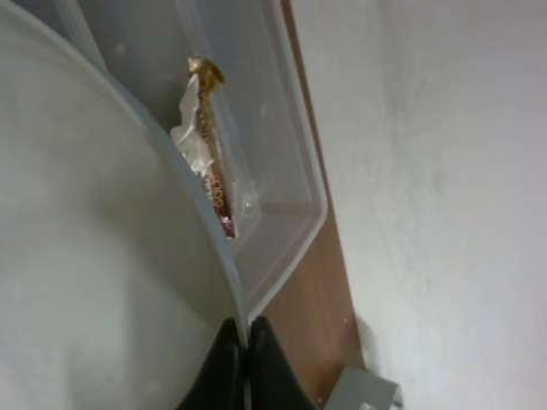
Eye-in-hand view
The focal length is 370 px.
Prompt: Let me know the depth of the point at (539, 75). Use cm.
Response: 41.9 cm

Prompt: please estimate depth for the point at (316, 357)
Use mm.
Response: 618 mm

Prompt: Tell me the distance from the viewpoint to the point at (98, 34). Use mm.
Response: 282 mm

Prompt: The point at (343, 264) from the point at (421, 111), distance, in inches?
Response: 12.2 in

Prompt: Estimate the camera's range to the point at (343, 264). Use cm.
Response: 69.0 cm

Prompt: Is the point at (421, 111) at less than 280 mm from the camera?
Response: No

